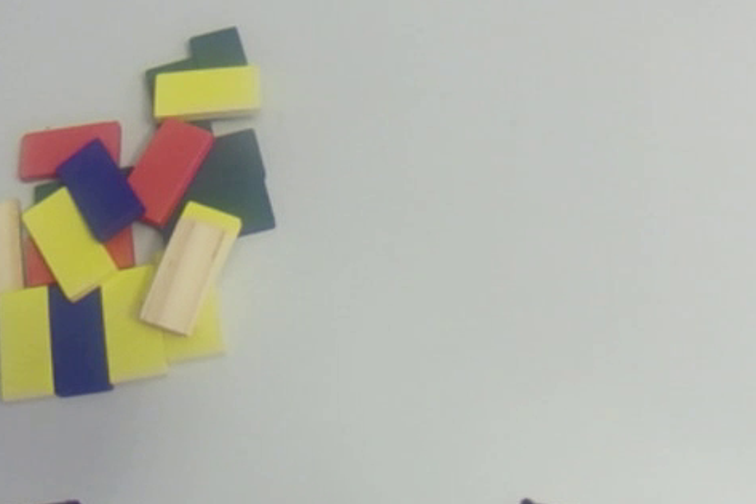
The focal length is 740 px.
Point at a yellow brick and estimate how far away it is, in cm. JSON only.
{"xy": [190, 92], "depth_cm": 27.7}
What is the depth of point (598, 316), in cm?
26.1
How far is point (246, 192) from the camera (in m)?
0.270
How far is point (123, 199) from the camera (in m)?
0.257
